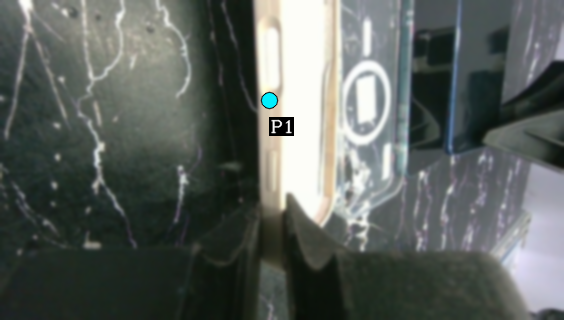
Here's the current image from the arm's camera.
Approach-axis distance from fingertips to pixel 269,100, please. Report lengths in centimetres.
1.3 cm
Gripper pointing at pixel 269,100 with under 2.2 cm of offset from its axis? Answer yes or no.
no
